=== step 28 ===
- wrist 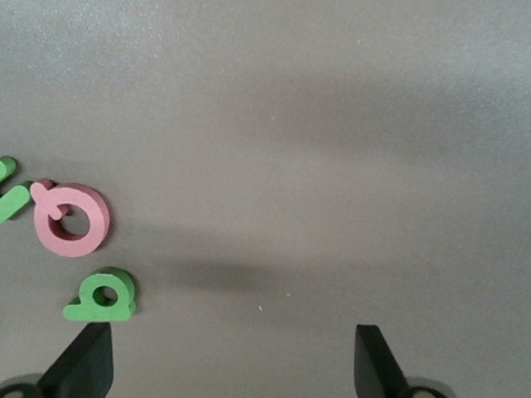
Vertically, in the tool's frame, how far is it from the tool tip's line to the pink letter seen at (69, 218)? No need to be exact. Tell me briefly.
Move 0.04 meters up.
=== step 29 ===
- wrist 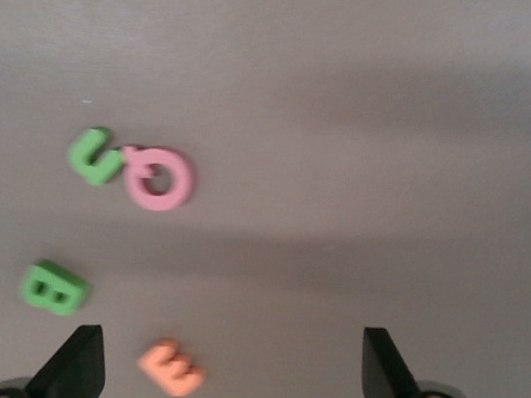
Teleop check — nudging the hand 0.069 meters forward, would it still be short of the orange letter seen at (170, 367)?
Yes
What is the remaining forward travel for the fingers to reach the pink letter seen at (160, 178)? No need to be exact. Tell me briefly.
0.08 meters forward.
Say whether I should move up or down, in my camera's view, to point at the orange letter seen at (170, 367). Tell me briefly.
Down, in its own frame.
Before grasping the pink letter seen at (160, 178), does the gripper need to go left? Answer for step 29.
Yes
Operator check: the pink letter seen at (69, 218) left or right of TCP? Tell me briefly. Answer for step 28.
Looks like left.
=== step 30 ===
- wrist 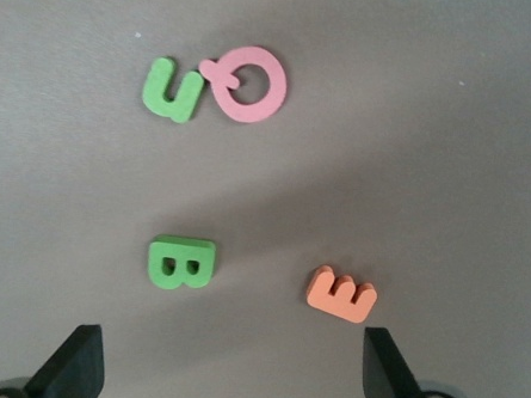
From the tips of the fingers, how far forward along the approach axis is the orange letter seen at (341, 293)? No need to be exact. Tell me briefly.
Around 0.06 meters to go.
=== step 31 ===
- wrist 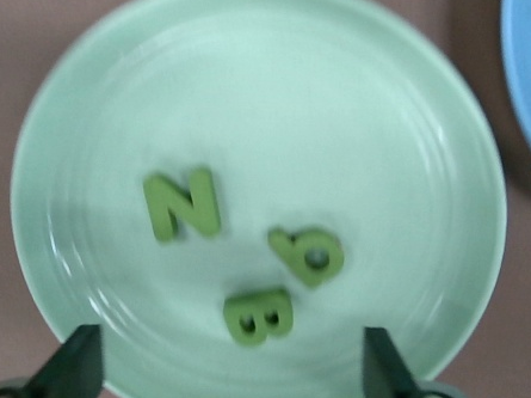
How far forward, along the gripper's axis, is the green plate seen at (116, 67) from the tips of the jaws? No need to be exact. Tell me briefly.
About 0.03 meters.
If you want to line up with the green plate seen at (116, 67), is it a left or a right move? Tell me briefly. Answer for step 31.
The answer is left.
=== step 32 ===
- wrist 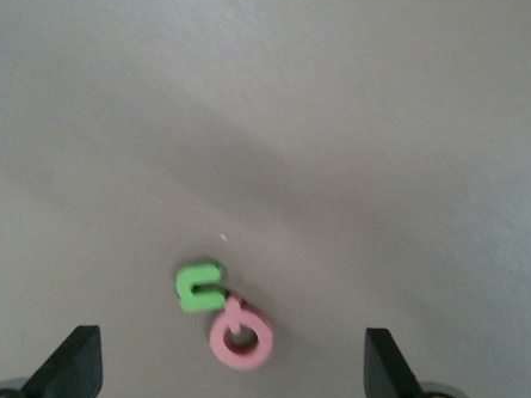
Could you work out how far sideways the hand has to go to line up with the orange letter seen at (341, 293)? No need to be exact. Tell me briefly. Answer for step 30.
Approximately 0.05 meters to the right.
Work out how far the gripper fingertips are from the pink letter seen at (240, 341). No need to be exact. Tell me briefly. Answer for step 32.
0.09 meters from the fingertips.
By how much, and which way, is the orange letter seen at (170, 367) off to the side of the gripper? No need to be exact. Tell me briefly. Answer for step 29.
Something like 0.04 meters to the left.
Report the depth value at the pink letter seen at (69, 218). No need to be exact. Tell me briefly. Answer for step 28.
Roughly 0.21 meters from the viewpoint.
